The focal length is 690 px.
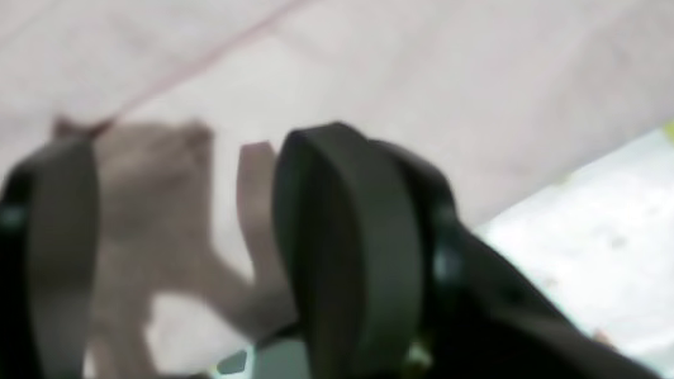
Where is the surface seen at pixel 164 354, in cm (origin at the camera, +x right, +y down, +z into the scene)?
(-4.0, 3.8, 15.2)

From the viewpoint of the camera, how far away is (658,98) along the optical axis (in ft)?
0.478

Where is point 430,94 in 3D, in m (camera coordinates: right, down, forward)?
(0.018, -0.019, 0.150)

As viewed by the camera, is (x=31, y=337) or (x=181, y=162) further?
(x=181, y=162)

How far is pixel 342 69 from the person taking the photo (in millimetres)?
152

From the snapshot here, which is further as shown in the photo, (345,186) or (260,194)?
(260,194)

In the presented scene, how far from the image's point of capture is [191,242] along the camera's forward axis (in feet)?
0.501

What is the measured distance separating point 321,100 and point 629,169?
6.3cm

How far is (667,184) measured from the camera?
0.149m

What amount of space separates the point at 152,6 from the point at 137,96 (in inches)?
0.82

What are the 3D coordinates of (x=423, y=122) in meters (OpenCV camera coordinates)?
(0.017, -0.014, 0.150)

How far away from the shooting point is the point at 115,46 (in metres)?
0.156

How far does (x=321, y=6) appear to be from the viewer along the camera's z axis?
15.4 centimetres

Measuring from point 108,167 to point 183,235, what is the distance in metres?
0.024

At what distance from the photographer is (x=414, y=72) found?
15.1 centimetres

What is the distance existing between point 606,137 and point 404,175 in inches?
2.81

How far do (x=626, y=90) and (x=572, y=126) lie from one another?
1.2 centimetres

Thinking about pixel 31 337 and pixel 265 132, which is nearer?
pixel 31 337

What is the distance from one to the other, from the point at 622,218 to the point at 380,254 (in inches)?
3.33

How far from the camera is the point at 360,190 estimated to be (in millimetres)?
86

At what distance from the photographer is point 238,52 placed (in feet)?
0.507
